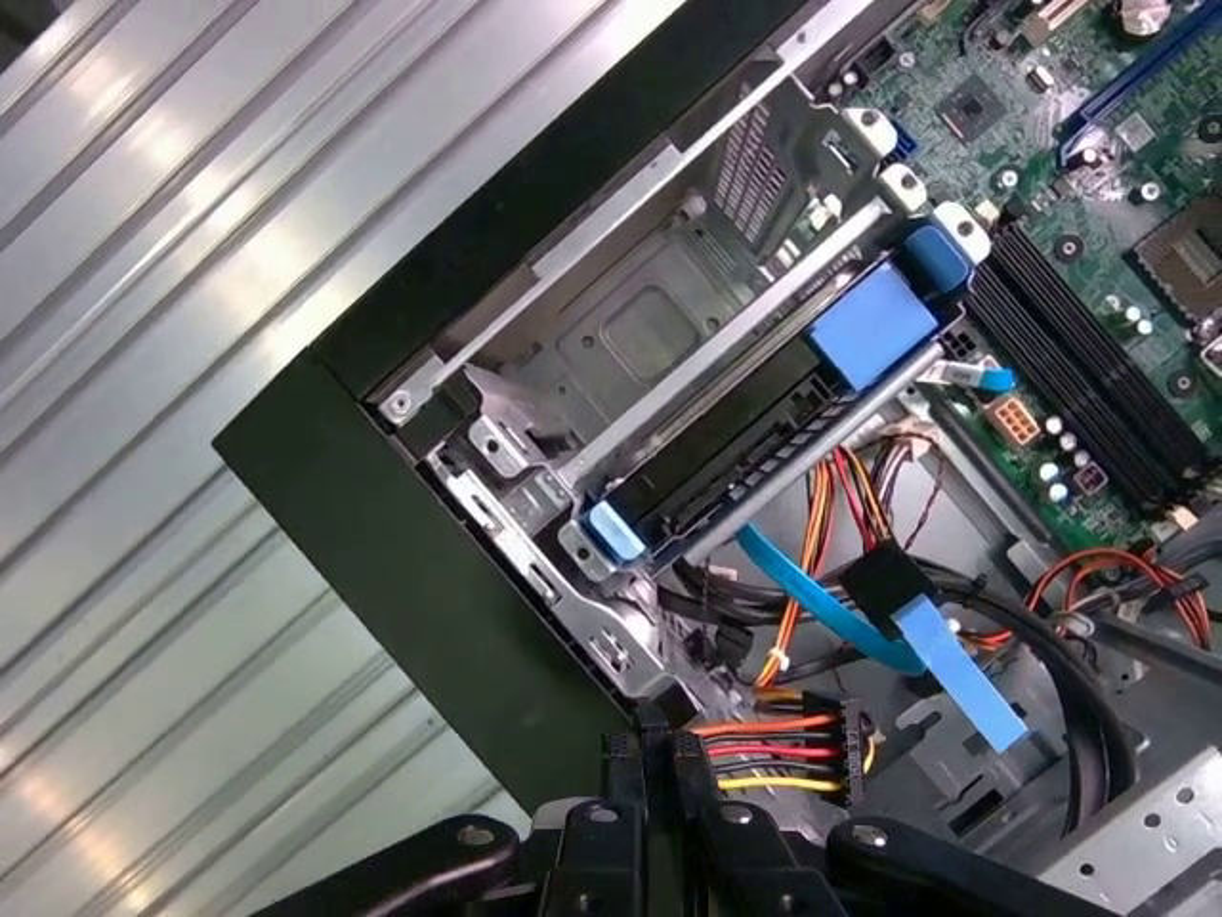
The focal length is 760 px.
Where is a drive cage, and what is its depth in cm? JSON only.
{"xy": [650, 325], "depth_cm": 34.5}
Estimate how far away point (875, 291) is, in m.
0.188
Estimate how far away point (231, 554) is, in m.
0.368
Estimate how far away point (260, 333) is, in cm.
36.2
